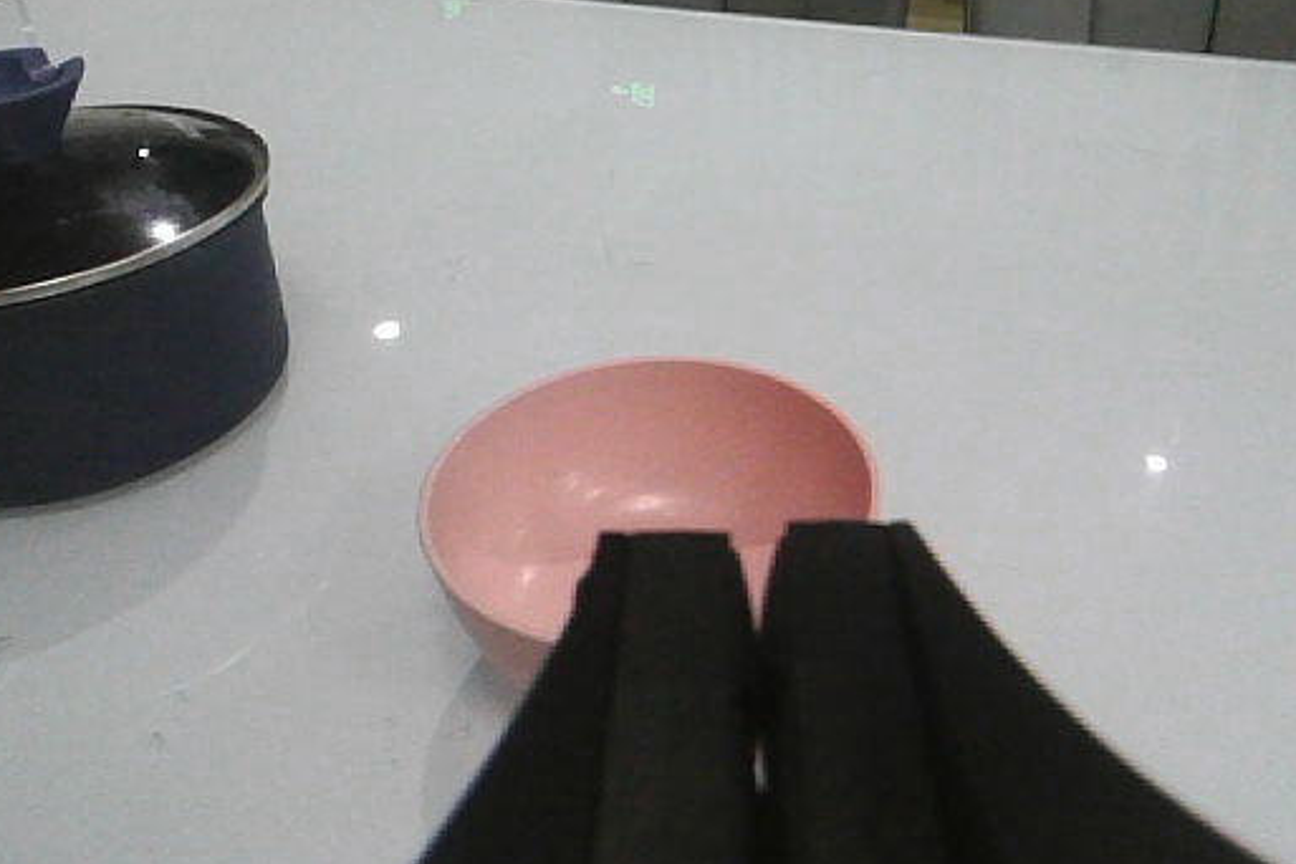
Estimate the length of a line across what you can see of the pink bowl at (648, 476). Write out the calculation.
Actual size: about 13.4 cm
Edges: (429, 562), (854, 432)
Size in the image = sqrt((854 - 429)^2 + (562 - 432)^2) = 444 px
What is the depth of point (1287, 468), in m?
0.47
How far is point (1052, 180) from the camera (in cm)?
68.9
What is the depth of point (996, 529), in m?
0.44
